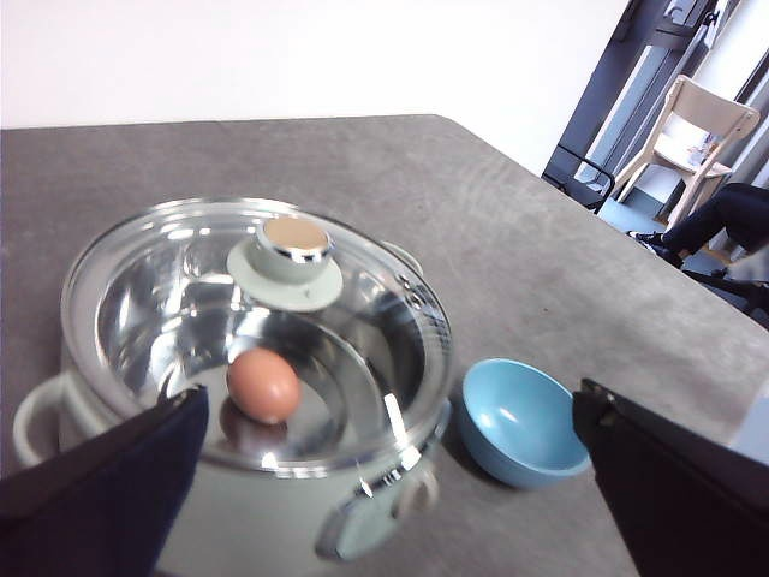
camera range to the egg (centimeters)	36.5
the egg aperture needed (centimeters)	5.5
